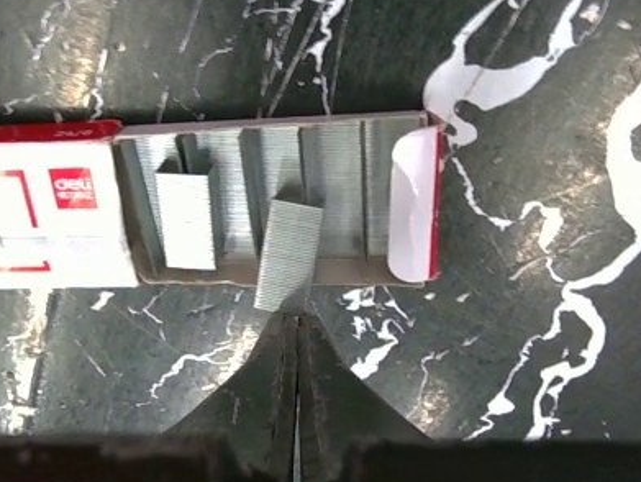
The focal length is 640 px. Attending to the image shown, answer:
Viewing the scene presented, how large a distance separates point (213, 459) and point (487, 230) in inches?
4.99

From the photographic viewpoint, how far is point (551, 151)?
14.2 centimetres

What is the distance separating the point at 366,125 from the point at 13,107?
0.267 ft

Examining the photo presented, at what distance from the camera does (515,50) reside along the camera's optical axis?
0.13 meters

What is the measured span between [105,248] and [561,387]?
12.6 centimetres

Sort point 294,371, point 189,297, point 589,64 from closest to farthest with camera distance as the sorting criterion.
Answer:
1. point 294,371
2. point 589,64
3. point 189,297

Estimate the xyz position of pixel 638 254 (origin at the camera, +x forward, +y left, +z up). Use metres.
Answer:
(0.154, -0.076, -0.003)

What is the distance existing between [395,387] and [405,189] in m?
0.07

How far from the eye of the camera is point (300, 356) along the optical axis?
0.11 m

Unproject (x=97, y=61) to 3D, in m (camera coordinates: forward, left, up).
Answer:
(0.140, 0.049, 0.039)

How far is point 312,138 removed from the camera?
0.459 ft

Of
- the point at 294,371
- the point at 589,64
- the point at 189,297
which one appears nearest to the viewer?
the point at 294,371

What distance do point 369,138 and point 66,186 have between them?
0.222ft

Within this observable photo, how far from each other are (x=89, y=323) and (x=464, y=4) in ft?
0.42

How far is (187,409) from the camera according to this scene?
0.19 m

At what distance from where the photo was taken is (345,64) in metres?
0.14

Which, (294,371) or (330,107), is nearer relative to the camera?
(294,371)

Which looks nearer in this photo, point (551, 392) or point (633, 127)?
point (633, 127)

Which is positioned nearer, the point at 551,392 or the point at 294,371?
the point at 294,371

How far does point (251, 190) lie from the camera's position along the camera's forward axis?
14.8 cm

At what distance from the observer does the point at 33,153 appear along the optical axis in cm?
13.8

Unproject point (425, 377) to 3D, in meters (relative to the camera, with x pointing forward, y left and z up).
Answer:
(0.178, -0.029, -0.038)

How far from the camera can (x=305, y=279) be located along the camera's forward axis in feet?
0.49
